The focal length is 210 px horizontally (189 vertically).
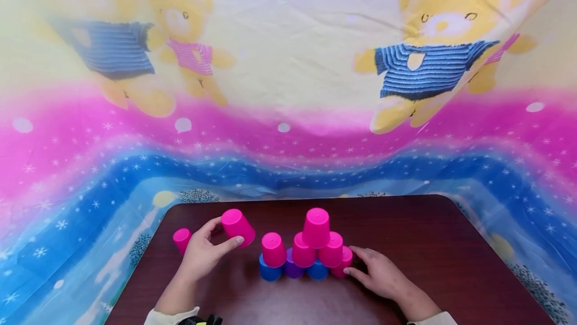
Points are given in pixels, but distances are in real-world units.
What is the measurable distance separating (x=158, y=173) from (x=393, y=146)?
68.1 centimetres

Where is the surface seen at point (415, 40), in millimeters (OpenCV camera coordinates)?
(237, -245, 385)

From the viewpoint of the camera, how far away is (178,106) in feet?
1.605

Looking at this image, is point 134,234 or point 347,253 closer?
point 347,253

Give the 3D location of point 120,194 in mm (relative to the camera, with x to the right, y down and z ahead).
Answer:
(-434, 93, 558)

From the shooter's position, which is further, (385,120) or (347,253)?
(347,253)

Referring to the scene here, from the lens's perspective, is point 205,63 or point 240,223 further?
point 240,223

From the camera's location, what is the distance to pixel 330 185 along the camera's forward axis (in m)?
0.664

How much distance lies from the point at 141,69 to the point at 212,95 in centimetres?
14.3

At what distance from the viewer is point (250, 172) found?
0.642 metres

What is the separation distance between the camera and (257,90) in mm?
416

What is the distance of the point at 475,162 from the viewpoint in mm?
650

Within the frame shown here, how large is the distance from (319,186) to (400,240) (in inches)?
11.83

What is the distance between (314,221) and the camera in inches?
15.76

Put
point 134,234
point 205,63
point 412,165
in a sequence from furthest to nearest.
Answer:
1. point 412,165
2. point 134,234
3. point 205,63

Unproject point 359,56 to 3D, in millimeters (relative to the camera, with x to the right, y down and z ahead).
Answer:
(137, -218, 391)

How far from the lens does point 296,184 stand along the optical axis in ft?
2.136

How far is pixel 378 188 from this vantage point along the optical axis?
0.743 m

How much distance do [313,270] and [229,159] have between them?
0.403 meters

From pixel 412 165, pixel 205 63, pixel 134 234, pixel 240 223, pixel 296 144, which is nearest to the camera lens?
pixel 205 63

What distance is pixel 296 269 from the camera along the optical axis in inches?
21.78

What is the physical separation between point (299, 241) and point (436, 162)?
0.505 meters

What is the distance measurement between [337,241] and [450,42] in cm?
46.1
